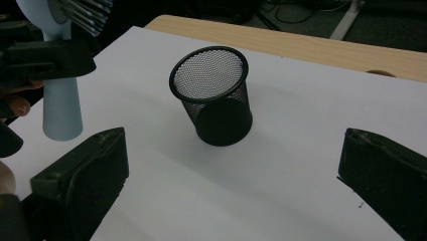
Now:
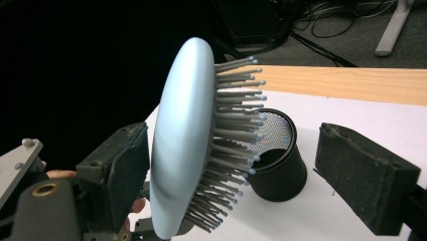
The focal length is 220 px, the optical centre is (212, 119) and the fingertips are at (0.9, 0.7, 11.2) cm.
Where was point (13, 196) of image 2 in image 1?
out of view
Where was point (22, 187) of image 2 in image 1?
out of view
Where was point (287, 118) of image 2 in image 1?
[241, 57]
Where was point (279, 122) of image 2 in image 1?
[232, 59]
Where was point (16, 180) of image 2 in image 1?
out of view
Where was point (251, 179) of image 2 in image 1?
[194, 118]
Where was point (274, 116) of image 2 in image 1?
[228, 55]
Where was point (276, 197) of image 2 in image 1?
[217, 141]
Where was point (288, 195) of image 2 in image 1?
[230, 140]
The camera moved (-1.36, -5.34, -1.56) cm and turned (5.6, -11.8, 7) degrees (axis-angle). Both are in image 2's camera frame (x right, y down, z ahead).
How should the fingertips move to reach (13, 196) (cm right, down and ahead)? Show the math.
Match in image 1: out of view, so can't triangulate
Depth ≈ 13.5 cm
Right of the camera ≈ -12.4 cm
Down from the camera ≈ 4.8 cm
From the fingertips = (right, down, depth) - fingertips = (-12.4, 4.8, 13.5) - (0.9, 0.7, 11.2) = (-13.3, 4.1, 2.3) cm
Between the fingers? no
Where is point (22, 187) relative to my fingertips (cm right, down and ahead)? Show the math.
Match in image 1: out of view, so can't triangulate
Depth ≈ 14.1 cm
Right of the camera = (x - centre x) · depth / focal length = (22 - 212) · 14.1 / 220 = -12.2 cm
Down from the camera = (y - centre y) · depth / focal length = (187 - 119) · 14.1 / 220 = 4.4 cm
From the fingertips = (right, down, depth) - fingertips = (-12.2, 4.4, 14.1) - (0.9, 0.7, 11.2) = (-13.1, 3.7, 2.9) cm
Between the fingers? no
